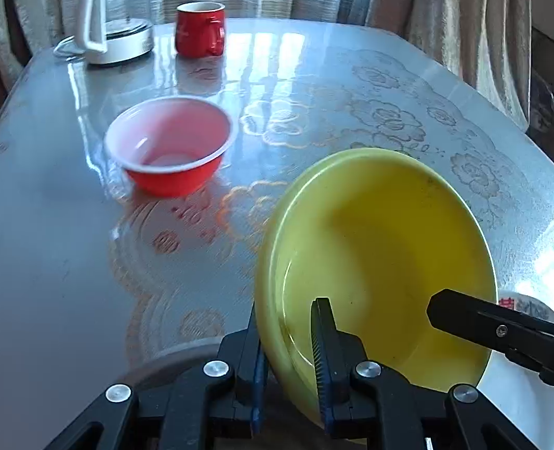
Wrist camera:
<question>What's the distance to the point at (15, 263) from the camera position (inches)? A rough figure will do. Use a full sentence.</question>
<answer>The estimated depth of the point at (15, 263) from the camera is 8 inches.</answer>
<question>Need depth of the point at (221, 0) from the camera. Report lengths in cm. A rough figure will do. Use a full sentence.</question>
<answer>The point at (221, 0) lies at roughly 81 centimeters from the camera.</answer>
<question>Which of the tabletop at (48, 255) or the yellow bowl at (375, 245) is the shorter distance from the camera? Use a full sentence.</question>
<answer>Out of the tabletop at (48, 255) and the yellow bowl at (375, 245), closest to the camera is the yellow bowl.</answer>
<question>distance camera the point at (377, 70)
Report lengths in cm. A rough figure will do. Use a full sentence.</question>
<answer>The point at (377, 70) sits 55 centimeters from the camera.</answer>
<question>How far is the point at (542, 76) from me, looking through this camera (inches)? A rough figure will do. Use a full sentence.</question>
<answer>From the viewpoint of this photo, the point at (542, 76) is 58 inches away.</answer>
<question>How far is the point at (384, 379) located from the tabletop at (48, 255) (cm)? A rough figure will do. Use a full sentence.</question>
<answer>The straight-line distance between the point at (384, 379) and the tabletop at (48, 255) is 27 centimeters.</answer>
